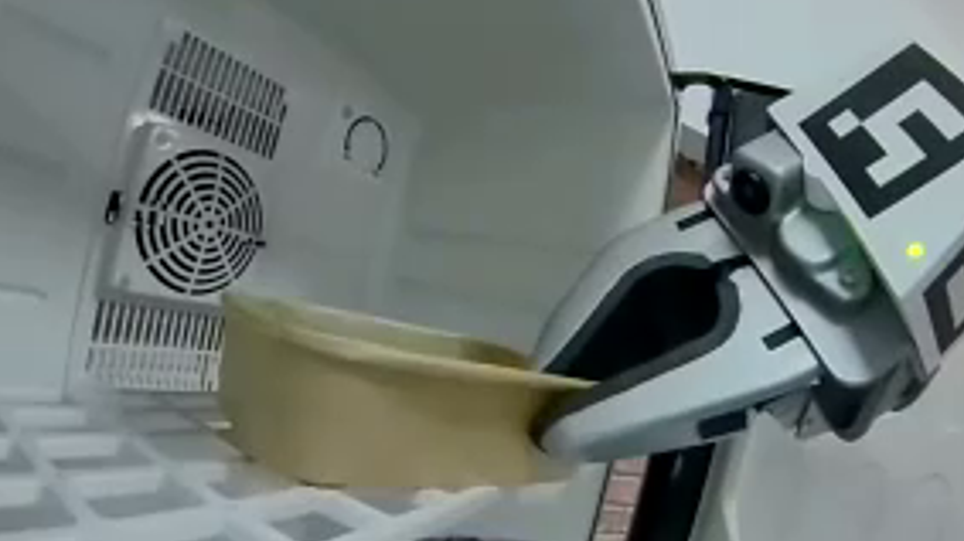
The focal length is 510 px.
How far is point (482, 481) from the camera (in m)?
0.179
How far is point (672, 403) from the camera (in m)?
0.161
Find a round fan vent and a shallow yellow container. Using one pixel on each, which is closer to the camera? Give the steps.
Round fan vent: pixel (199, 216), depth ≈ 26.8 cm
Shallow yellow container: pixel (335, 399), depth ≈ 15.0 cm
Compare the depths: 15.0 < 26.8
Closer to the camera: shallow yellow container
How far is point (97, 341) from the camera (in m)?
0.235
